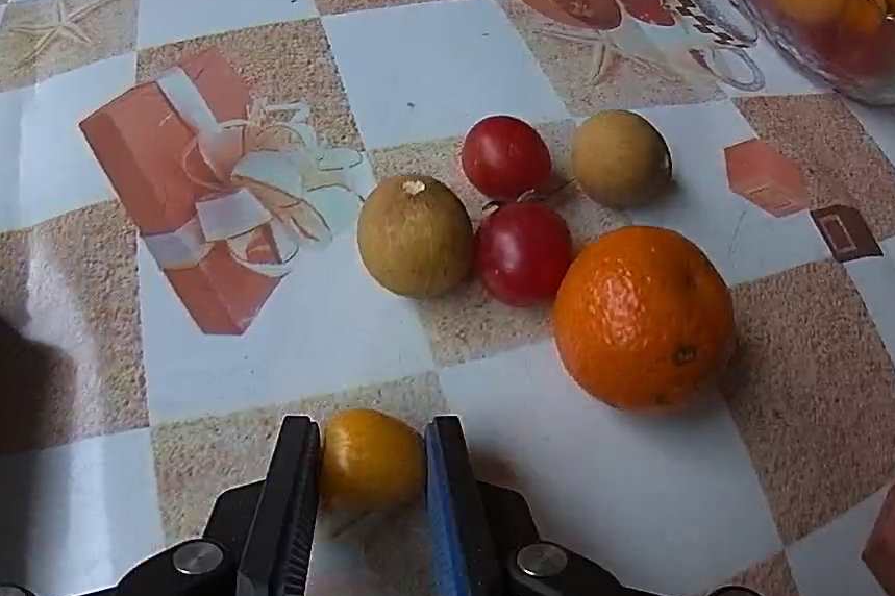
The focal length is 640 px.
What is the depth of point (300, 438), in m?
0.112
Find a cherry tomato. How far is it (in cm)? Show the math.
Location: (524, 248)
Endpoints: (523, 202), (523, 305)
Span in the image = 305 − 202 = 103 px
True span ≈ 2.3 cm
Distance from the camera = focal length × true span / span in the image = 640 × 2.3 / 103 = 14.3 cm
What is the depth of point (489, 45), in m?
0.201
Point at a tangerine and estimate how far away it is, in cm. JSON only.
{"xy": [640, 318], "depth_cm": 10.9}
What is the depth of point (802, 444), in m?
0.126
